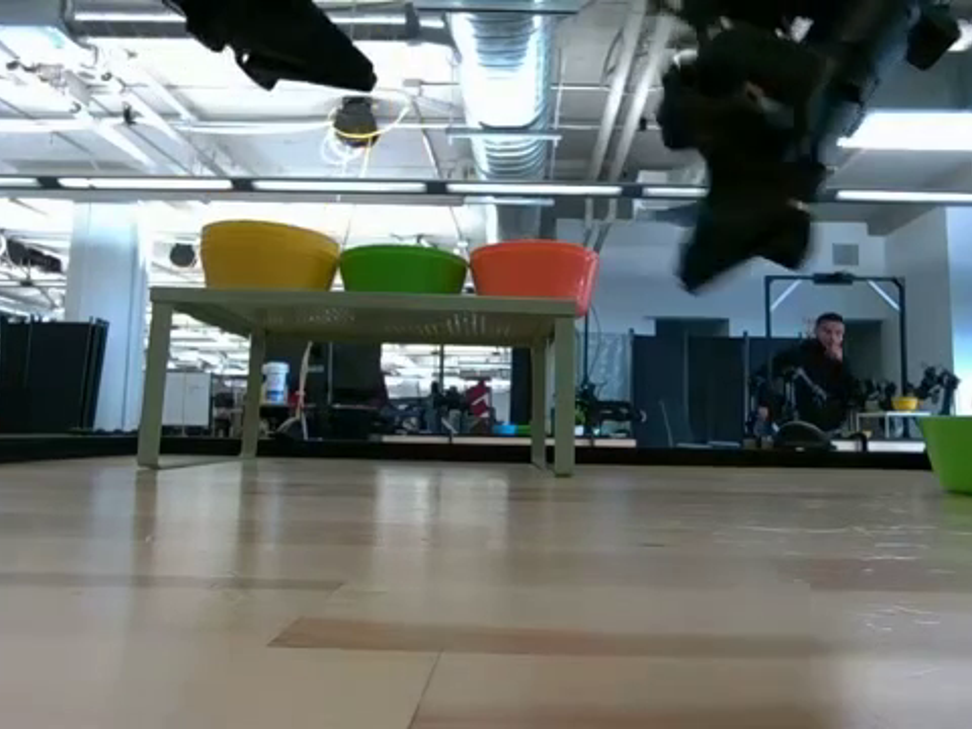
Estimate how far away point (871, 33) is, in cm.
36.9
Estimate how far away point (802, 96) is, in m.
0.301
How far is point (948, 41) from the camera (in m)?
0.382
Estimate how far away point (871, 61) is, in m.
0.370
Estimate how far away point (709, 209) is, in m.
0.371
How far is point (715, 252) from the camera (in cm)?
37.0
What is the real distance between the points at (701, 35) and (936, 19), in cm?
13.4
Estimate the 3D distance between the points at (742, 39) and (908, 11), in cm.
13.6
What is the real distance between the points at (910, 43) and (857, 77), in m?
0.057
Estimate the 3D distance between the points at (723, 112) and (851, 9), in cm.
8.5
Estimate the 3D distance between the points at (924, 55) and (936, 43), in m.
0.012
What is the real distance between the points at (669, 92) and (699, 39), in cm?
3.2
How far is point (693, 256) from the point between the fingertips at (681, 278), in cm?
1.7
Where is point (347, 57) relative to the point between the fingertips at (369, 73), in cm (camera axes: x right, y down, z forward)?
-0.8, -0.1, -1.7
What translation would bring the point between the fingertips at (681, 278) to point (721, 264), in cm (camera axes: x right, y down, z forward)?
2.5, -0.9, 0.3
